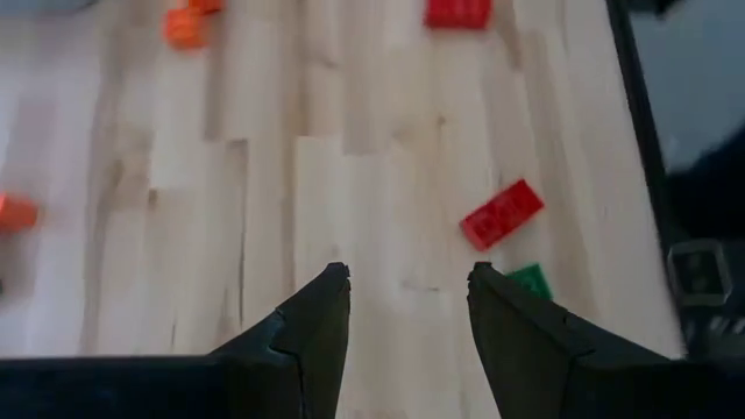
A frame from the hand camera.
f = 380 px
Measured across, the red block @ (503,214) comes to 1.2 in.
